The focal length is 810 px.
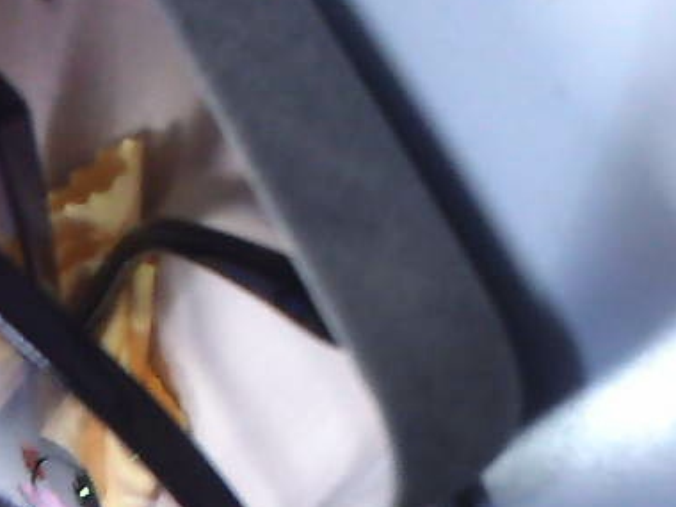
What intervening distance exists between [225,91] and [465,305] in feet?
0.087

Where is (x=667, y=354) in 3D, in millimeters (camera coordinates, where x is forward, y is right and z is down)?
(59, 25, 8)

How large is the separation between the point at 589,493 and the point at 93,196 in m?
0.059

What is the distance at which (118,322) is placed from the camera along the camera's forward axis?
0.093 metres

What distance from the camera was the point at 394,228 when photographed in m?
0.068

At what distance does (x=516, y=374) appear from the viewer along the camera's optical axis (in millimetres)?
67

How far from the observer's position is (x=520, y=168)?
0.215 feet

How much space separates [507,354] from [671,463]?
0.051ft

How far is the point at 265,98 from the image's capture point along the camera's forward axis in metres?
0.069

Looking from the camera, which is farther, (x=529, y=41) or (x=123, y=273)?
(x=123, y=273)

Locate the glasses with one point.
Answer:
[50, 356]

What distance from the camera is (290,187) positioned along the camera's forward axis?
66 millimetres

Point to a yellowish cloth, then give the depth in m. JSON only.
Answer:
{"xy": [104, 221], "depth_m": 0.090}

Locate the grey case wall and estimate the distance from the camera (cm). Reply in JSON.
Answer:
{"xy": [335, 214], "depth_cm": 6.7}

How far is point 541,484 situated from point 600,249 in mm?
25

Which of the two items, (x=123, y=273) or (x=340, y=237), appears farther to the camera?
(x=123, y=273)

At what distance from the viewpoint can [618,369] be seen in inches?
2.48

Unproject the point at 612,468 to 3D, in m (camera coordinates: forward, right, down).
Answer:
(0.067, 0.023, 0.018)

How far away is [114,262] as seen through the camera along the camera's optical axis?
0.091 m
